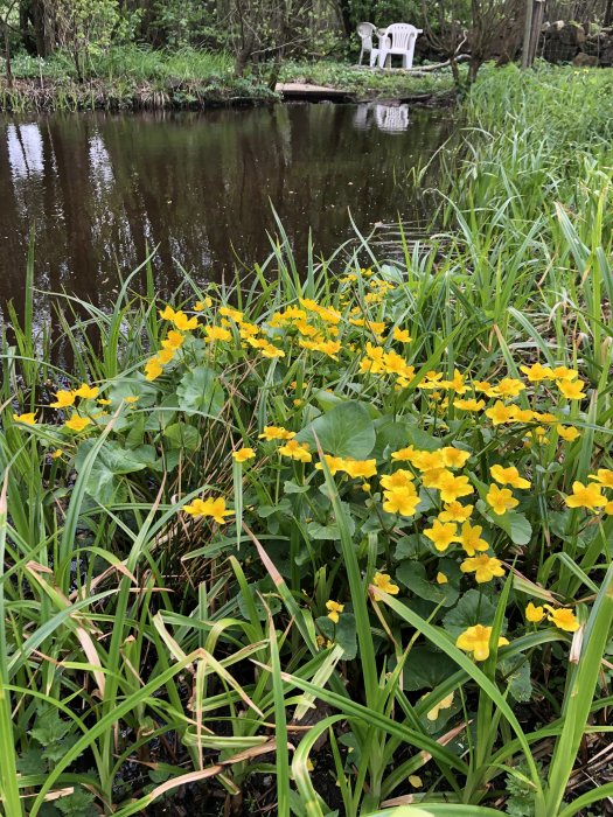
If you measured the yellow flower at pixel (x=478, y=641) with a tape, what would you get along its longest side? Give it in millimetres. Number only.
46
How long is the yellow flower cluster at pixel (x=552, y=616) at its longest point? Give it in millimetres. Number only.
49
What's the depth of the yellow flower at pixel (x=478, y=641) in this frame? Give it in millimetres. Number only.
806
